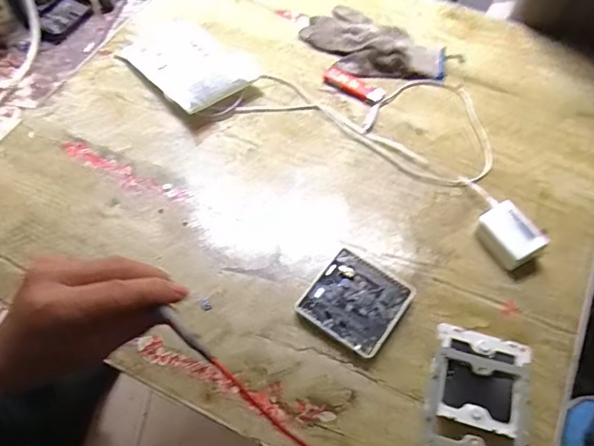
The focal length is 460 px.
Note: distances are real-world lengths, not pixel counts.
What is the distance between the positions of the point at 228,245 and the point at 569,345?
0.354m

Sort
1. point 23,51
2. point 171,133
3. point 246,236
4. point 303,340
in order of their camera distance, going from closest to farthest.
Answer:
point 303,340 < point 246,236 < point 171,133 < point 23,51

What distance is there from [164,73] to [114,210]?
0.674 feet

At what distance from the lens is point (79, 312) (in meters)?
0.297

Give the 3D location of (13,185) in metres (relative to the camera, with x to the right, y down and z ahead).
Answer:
(-0.319, -0.040, 0.527)

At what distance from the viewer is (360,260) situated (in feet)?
1.543

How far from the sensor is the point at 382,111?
1.946 ft

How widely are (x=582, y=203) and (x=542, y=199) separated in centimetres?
4.3

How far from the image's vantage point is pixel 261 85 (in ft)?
1.994

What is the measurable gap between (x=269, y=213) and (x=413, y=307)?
7.25 inches

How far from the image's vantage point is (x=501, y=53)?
66.8cm

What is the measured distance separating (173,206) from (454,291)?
31.4 cm

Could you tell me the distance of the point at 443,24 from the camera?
70.1 centimetres

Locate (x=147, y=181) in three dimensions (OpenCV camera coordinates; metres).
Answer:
(-0.169, -0.045, 0.529)

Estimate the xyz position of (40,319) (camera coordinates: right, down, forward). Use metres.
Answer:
(-0.165, 0.063, 0.292)

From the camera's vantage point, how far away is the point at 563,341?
17.14 inches

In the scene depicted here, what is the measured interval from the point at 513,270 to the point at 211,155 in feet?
1.183

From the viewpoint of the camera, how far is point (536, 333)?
1.437ft

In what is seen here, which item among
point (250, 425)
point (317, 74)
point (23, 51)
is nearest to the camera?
point (250, 425)

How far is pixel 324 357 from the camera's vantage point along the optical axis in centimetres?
42.1

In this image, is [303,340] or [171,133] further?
[171,133]

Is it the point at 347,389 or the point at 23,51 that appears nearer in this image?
the point at 347,389

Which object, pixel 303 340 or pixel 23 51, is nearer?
pixel 303 340
